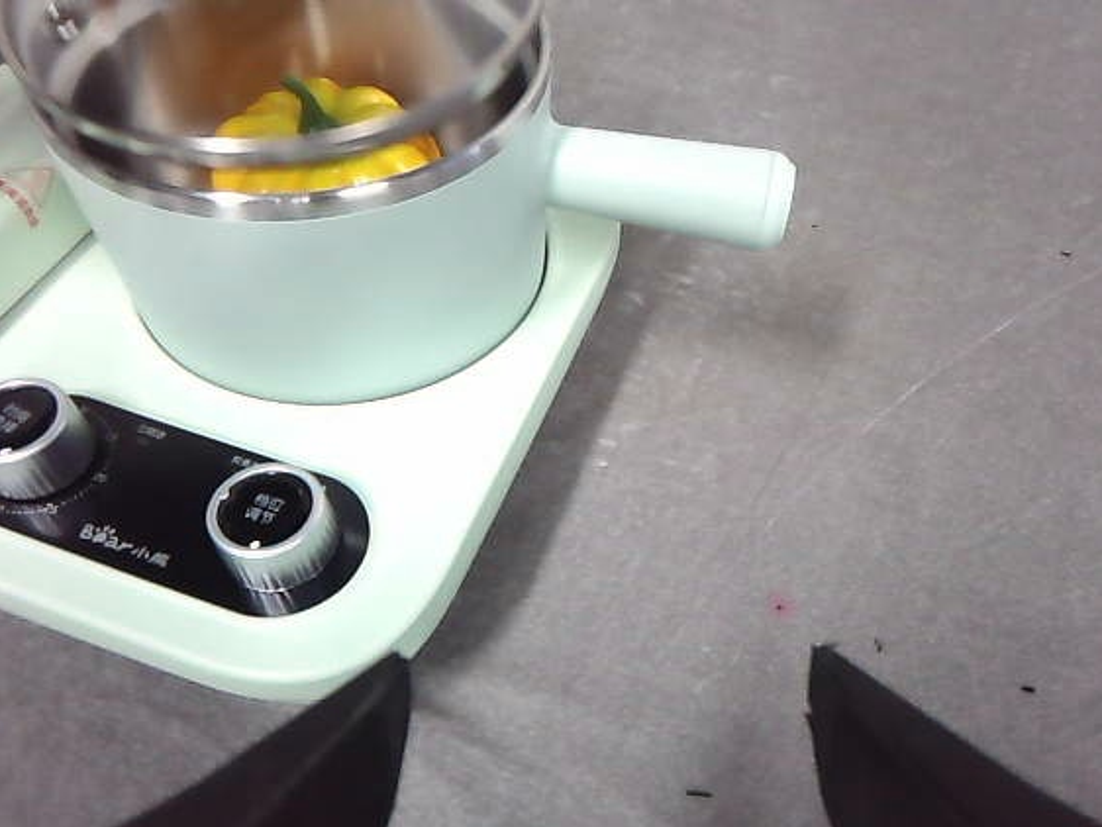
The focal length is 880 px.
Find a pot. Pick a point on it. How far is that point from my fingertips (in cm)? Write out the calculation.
Where the fingertips would meet: at (614, 679), depth ≈ 12.3 cm
Pot: at (353, 292), depth ≈ 26.4 cm
Forward = object depth - fingertip depth = 26.4 - 12.3 = 14.1 cm
Right of the fingertips ≈ -7.7 cm
Down from the fingertips ≈ -8.2 cm
Distance = √(forward² + right² + down²) = √(14.1² + (-7.7)² + (-8.2)²) = 18.0 cm
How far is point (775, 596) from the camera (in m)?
0.34
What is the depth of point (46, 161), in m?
0.32
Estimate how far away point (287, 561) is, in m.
0.25
